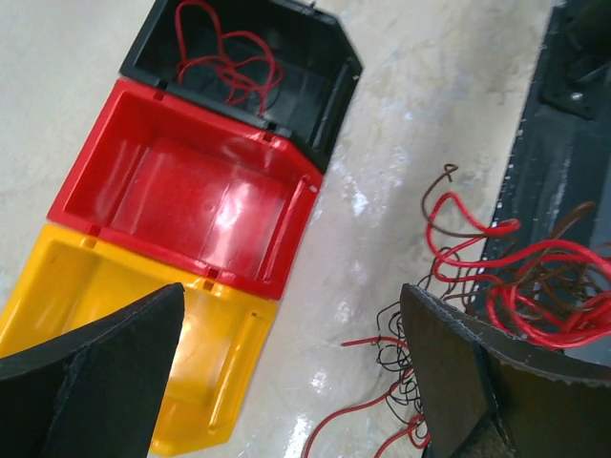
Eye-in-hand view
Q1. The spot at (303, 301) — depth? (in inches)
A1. 14.0

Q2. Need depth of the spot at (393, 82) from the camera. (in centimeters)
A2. 40.2

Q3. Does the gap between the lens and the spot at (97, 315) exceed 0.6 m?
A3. no

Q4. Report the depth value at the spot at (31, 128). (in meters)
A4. 0.342

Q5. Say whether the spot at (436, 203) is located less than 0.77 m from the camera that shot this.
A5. yes

